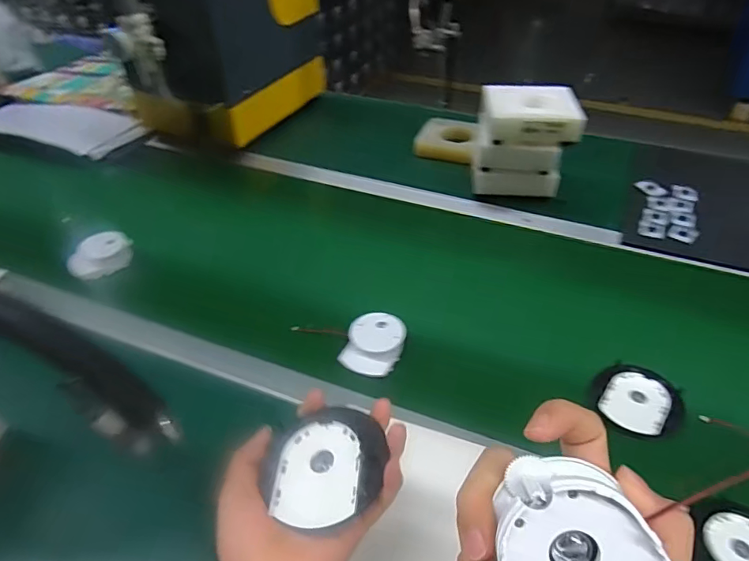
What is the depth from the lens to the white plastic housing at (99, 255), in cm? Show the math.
Edges: (68, 271), (131, 240)
True size parallel to the image plane ≈ 10.3 cm
Size in pixels = sqrt((131 - 68)^2 + (271 - 240)^2) = 70 px
Focal length ≈ 490 px
Distance = focal length * true size / size in pixels = 490 * 10.3 / 70 = 72.1 cm
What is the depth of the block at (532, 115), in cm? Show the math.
Edges: (479, 115), (586, 116)
True size parallel to the image plane ≈ 17.4 cm
Size in pixels = sqrt((586 - 479)^2 + (116 - 115)^2) = 107 px
Distance = focal length * true size / size in pixels = 490 * 17.4 / 107 = 79.7 cm
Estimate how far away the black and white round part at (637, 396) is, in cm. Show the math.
Edges: (590, 400), (683, 400)
True size parallel to the image plane ≈ 10.3 cm
Size in pixels = 683 - 590 = 93 px
Distance = focal length * true size / size in pixels = 490 * 10.3 / 93 = 54.3 cm
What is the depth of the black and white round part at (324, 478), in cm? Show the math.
Edges: (261, 461), (389, 461)
True size parallel to the image plane ≈ 9.1 cm
Size in pixels = 389 - 261 = 128 px
Distance = focal length * true size / size in pixels = 490 * 9.1 / 128 = 34.8 cm
